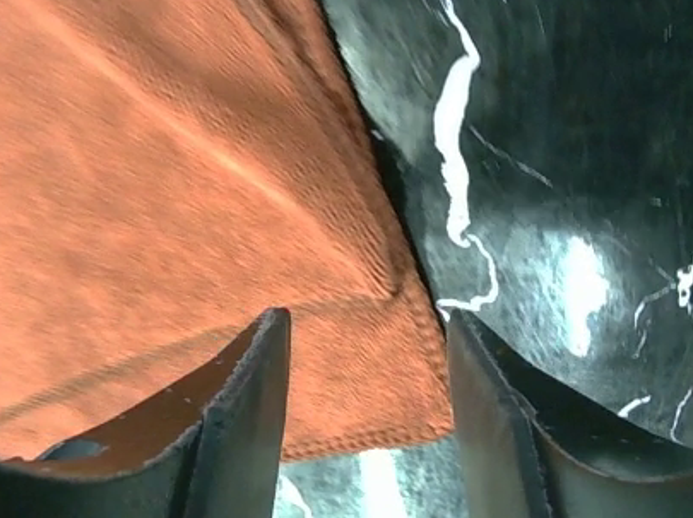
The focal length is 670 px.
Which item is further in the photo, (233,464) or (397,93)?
(397,93)

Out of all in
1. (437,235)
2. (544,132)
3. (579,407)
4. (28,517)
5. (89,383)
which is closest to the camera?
(28,517)

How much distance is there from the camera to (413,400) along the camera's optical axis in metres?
0.203

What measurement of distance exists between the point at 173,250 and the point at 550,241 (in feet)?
0.358

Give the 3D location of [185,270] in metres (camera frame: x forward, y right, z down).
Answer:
(0.205, -0.049, 0.004)

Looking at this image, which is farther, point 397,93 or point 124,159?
point 124,159

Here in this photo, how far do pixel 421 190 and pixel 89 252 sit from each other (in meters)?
0.109

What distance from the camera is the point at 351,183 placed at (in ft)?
0.546

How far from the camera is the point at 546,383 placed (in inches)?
3.89

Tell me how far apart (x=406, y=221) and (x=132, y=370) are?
0.116m

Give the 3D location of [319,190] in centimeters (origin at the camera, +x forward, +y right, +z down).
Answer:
(16.7, -0.7, -1.7)

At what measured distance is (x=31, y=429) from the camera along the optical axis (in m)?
0.274

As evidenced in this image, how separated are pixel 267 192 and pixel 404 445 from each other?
90 mm

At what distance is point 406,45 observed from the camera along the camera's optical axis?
0.521 feet

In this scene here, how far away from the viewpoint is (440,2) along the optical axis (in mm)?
152

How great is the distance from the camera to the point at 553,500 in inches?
2.50

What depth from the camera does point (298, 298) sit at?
0.194 metres

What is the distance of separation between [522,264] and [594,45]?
0.058 m

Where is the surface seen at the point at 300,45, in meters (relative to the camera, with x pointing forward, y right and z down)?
(0.163, -0.011, -0.052)

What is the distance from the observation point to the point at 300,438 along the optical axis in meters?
0.227

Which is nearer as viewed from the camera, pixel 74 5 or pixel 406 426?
pixel 74 5

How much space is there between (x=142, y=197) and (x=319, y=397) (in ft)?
0.270

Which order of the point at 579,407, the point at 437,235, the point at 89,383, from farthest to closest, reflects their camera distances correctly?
1. the point at 89,383
2. the point at 437,235
3. the point at 579,407
